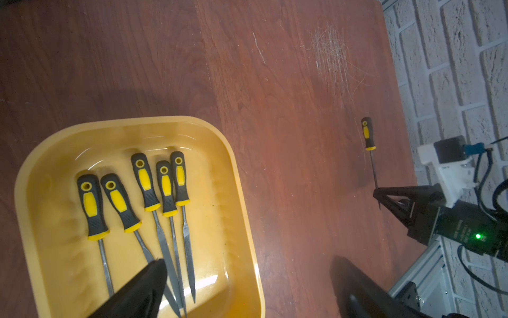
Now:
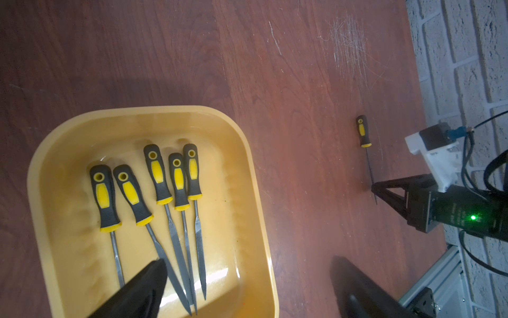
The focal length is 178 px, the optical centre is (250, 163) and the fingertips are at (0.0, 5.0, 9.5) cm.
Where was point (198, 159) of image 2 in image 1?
[185, 166]
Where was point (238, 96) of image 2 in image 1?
[224, 104]
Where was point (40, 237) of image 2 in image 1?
[27, 246]
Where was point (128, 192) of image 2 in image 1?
[116, 200]
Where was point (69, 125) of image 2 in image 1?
[57, 137]
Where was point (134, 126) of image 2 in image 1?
[121, 135]
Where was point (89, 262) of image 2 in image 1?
[77, 270]
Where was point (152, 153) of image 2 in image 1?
[140, 161]
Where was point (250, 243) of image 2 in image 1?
[238, 246]
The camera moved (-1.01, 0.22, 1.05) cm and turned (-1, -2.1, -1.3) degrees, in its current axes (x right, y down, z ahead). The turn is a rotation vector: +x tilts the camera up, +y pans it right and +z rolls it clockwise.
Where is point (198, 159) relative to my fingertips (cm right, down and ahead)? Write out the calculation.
Same point in image 1: (185, 166)
Lens distortion: small
Without the rotation = (185, 166) rotated by (1, 2.1, 1.3) degrees = (192, 161)
Disparity in x = 192 - 198 = -6 px, too small to triangulate
Depth by eye ~ 21.7 cm
Right of the camera = (x - centre x) * depth / focal length = (198 - 250) * 21.7 / 178 = -6.3 cm
Down from the camera = (y - centre y) * depth / focal length = (159 - 163) * 21.7 / 178 = -0.5 cm
From the fingertips = (right, down, depth) - fingertips = (-6.3, -0.5, 21.7) - (0.0, 5.0, 9.5) = (-6.3, -5.5, 12.2) cm
Is that point where the fingertips would close? no
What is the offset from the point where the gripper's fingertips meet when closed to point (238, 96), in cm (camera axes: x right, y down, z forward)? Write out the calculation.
Same point in image 1: (224, 104)
Lens distortion: small
Without the rotation = (224, 104) rotated by (1, 2.1, 1.3) degrees = (232, 100)
Disparity in x = 232 - 238 = -6 px, too small to triangulate
Depth by eye ~ 26.2 cm
Right of the camera ~ -1.7 cm
Down from the camera ~ -9.3 cm
From the fingertips = (right, down, depth) - fingertips = (-1.7, -9.3, 26.2) - (0.0, 5.0, 9.5) = (-1.7, -14.3, 16.7) cm
Is that point where the fingertips would close? no
